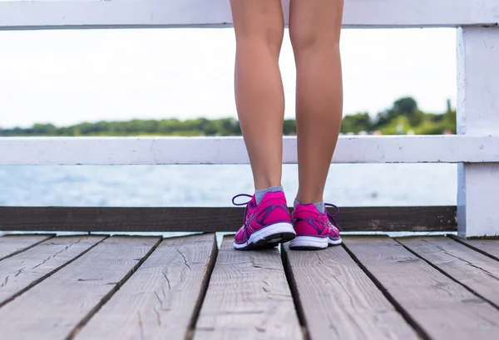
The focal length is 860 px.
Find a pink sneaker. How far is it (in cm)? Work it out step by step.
Pixel: (264, 223)
Opposite edges: (240, 248), (285, 198)
Apparent size = √((285 - 240)² + (248 - 198)²) = 67 px
Actual size ≈ 14.4 cm
Depth = focal length × actual size / apparent size = 860 × 14.4 / 67 = 184.8 cm
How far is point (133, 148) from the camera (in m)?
2.17
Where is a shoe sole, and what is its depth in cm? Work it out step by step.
Pixel: (269, 237)
Opposite edges: (234, 248), (293, 229)
Apparent size = √((293 - 234)² + (248 - 229)²) = 62 px
Actual size ≈ 13.1 cm
Depth = focal length × actual size / apparent size = 860 × 13.1 / 62 = 181.7 cm
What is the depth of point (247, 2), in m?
1.83
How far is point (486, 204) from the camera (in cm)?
214.1
